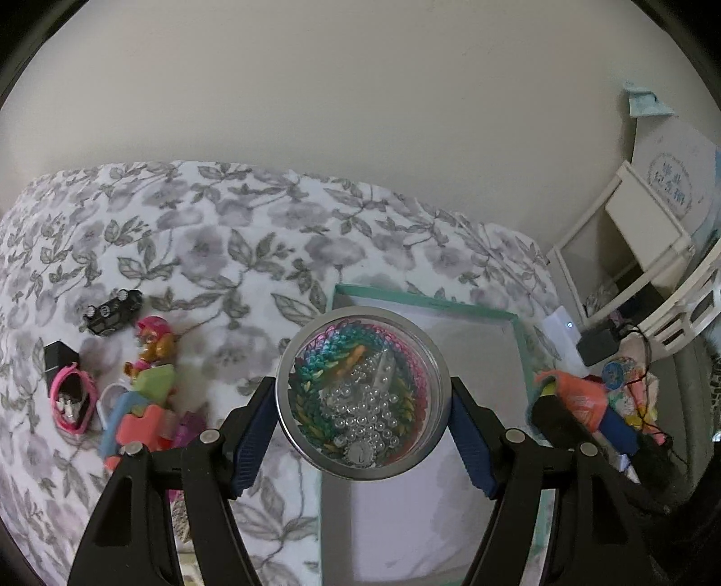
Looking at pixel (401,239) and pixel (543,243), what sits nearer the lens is pixel (401,239).
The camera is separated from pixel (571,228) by 45.1 cm.
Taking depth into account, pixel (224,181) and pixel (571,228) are 66.7 cm apart.
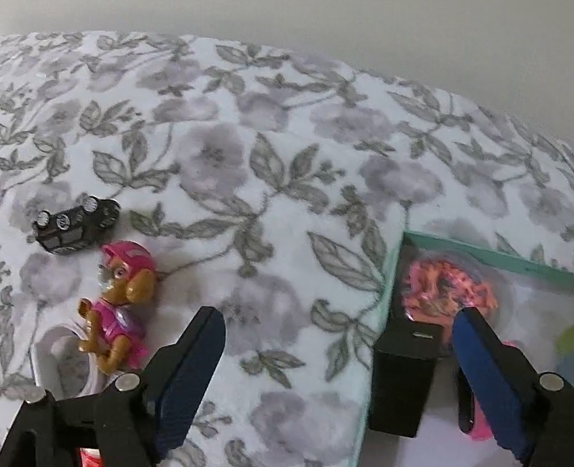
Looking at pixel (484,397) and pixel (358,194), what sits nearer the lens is pixel (484,397).
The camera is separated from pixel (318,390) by 19.0 cm.
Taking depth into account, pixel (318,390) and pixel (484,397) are 12.7 cm apart.
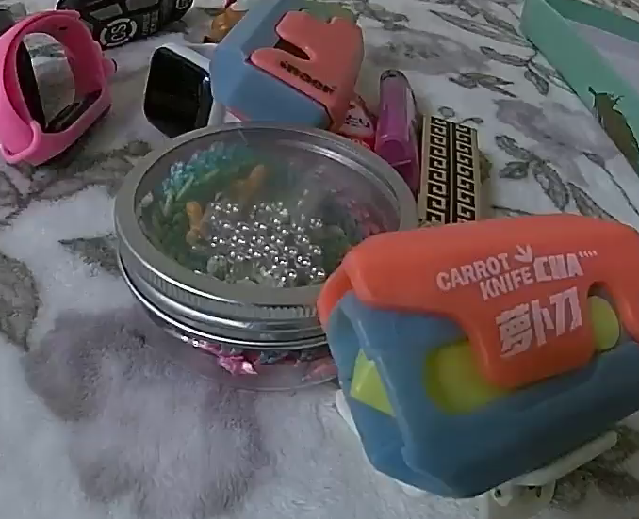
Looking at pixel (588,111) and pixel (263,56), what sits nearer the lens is pixel (263,56).
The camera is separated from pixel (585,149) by 24.0 cm.
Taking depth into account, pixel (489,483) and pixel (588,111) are 24.3 cm apart.
